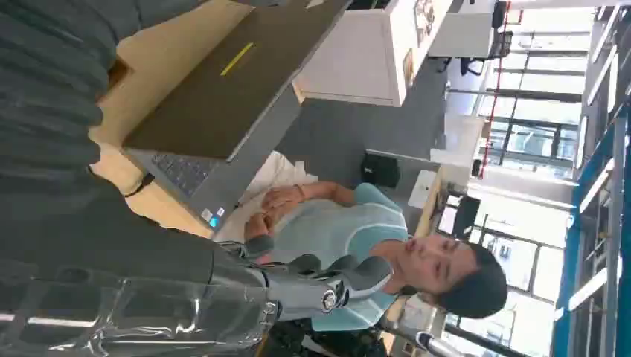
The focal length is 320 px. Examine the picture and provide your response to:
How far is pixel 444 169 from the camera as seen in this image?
331.7 centimetres

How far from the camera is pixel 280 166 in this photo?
1022 mm

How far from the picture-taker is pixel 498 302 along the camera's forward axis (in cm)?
64.0

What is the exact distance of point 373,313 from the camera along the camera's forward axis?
78.0 cm

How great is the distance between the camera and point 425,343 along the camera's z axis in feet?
6.356
